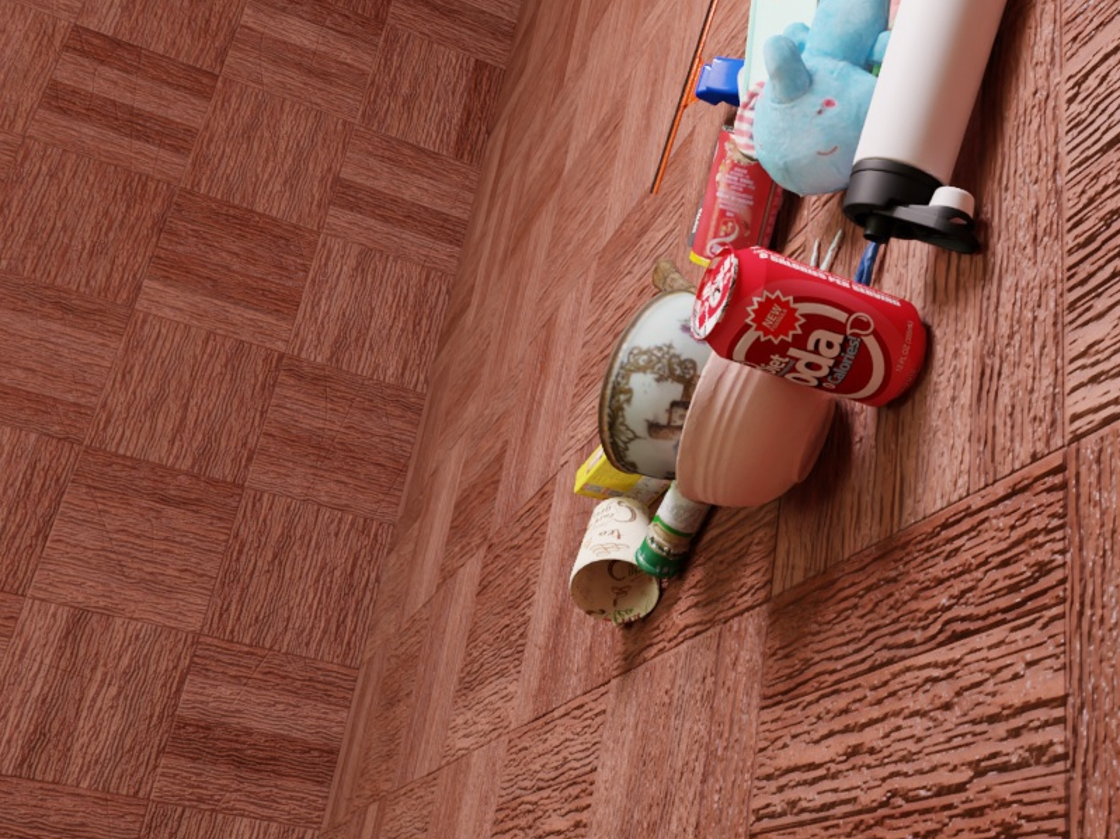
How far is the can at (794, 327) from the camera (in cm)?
83.6
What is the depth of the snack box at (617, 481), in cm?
121.1
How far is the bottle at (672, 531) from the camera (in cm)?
111.5
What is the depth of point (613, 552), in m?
1.165
